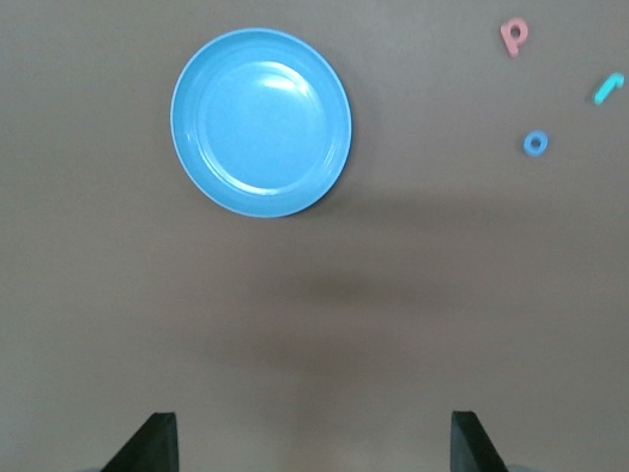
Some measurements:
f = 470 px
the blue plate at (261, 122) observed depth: 0.522 meters
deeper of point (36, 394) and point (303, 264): point (36, 394)
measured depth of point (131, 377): 0.649 meters
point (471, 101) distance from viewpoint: 0.489 meters
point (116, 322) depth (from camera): 0.627 meters
